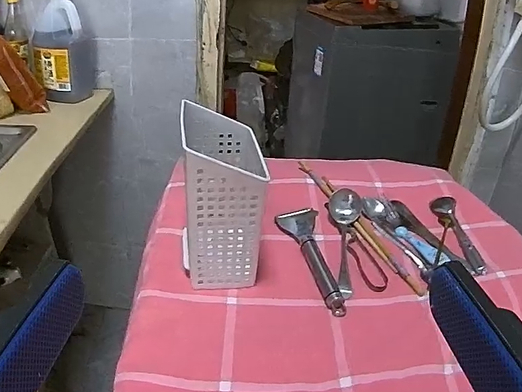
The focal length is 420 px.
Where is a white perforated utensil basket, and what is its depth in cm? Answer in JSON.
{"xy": [218, 237], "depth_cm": 38.5}
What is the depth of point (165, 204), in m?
0.543
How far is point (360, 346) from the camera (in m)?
0.348
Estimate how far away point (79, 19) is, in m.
0.793
